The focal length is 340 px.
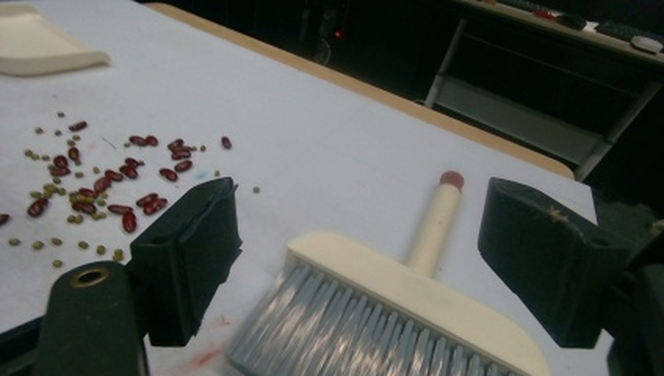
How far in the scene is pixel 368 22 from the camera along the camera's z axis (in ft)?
5.804

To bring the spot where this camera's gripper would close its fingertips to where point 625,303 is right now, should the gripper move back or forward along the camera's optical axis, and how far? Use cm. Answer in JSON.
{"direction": "back", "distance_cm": 5.1}

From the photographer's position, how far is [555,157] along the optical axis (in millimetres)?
1588

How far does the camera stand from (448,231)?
28.5 cm

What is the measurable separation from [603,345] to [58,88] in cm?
51.4

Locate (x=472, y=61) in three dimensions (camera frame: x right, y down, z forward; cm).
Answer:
(64.0, -57.2, 154.0)

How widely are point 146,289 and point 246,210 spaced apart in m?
0.197

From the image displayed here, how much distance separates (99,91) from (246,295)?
0.285 metres

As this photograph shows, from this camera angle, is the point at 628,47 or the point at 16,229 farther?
the point at 628,47

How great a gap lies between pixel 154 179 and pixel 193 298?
0.739 ft

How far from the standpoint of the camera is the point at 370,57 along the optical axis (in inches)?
72.29

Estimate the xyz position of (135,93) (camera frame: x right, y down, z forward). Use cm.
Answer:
(-20.7, -10.0, 35.7)

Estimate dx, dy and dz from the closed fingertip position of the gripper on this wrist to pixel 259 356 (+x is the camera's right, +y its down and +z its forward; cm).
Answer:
(-4.6, 8.1, 6.3)

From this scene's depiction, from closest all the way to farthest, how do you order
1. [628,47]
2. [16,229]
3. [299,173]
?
[16,229]
[299,173]
[628,47]

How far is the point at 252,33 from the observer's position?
1499mm

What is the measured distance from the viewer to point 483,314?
213 mm

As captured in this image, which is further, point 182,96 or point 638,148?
point 638,148

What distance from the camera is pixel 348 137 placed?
37.8 centimetres

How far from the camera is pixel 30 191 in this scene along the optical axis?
230 millimetres

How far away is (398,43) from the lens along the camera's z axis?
5.594ft

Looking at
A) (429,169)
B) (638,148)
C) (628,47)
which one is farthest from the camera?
(638,148)

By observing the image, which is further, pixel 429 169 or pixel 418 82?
pixel 418 82

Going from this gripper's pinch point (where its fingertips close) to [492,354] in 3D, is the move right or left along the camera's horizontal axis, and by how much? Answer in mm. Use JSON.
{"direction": "right", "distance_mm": 82}

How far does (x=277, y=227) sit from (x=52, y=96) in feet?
0.869

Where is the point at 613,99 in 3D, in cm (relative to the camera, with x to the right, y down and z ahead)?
(114.3, -35.8, 137.0)

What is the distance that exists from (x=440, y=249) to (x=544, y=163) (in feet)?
1.010

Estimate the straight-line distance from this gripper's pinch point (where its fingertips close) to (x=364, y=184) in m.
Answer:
0.207
